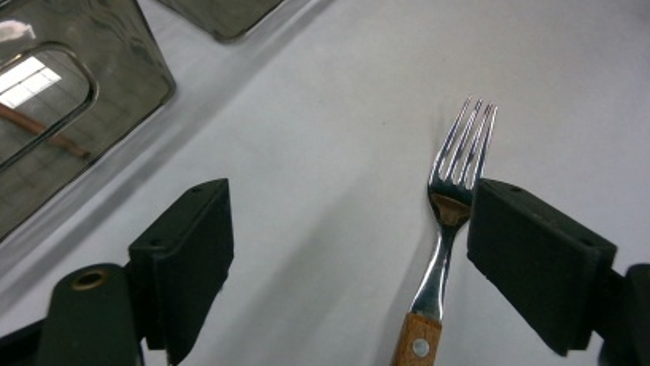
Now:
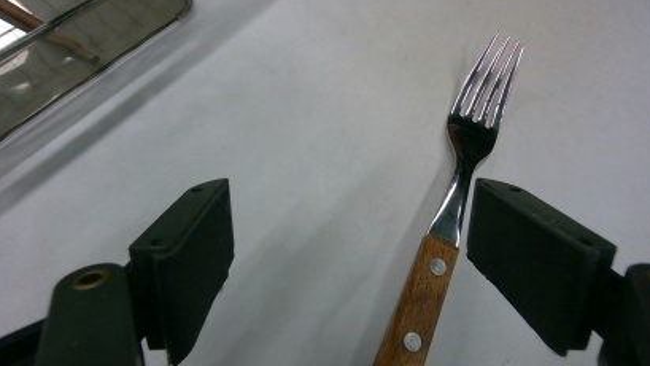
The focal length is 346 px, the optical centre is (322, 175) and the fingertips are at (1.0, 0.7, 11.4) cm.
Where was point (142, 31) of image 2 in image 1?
[129, 120]
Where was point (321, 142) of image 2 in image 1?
[304, 218]
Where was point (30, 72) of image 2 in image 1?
[29, 174]
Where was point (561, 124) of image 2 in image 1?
[542, 179]
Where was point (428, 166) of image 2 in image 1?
[410, 235]
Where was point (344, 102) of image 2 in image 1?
[325, 174]
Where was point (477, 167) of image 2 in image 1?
[458, 234]
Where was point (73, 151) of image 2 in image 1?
[68, 246]
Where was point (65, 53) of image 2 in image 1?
[60, 152]
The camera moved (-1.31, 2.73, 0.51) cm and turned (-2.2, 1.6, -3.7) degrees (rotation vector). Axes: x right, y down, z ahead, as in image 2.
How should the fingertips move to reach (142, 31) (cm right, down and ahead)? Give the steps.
Same point in image 1: (129, 120)
Lens distortion: small
With the camera's turn undone = (129, 120) rotated by (2.2, -1.6, 3.7) degrees = (119, 92)
Disparity in y = 92 − 31 = 61 px
Pixels from centre = 92 − 175 = -83 px
Depth = (focal length × move down − pixels from centre × move ahead) / disparity = (346 × 2.73 − (-83) × 0.51) / 61 = (944.58 − (-42.33)) / 61 = 986.91 / 61 = 16.2 cm
Right of the camera = (x − centre x) × depth / focal length = (142 − 322) × 16.2 / 346 = -8.4 cm
Down from the camera = (y − centre y) × depth / focal length = (31 − 175) × 16.2 / 346 = -6.7 cm
From the fingertips = (right, down, depth) − fingertips = (-8.4, -6.7, 16.2) − (1.0, 0.7, 11.4) = (-9.4, -7.4, 4.8) cm
Between the fingers? no
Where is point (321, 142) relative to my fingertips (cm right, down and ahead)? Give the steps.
Same point in image 1: (304, 218)
Lens distortion: small
With the camera's turn undone = (304, 218) rotated by (2.2, -1.6, 3.7) degrees = (292, 203)
Disparity in y = 203 − 142 = 61 px
Pixels from centre = 203 − 175 = 28 px
Depth = (focal length × move down − pixels from centre × move ahead) / disparity = (346 × 2.73 − 28 × 0.51) / 61 = (944.58 − 14.28) / 61 = 930.3 / 61 = 15.3 cm
Right of the camera = (x − centre x) × depth / focal length = (321 − 322) × 15.3 / 346 = 0.0 cm
Down from the camera = (y − centre y) × depth / focal length = (142 − 175) × 15.3 / 346 = -1.5 cm
From the fingertips = (right, down, depth) − fingertips = (0.0, -1.5, 15.3) − (1.0, 0.7, 11.4) = (-1.0, -2.2, 3.9) cm
Between the fingers? no
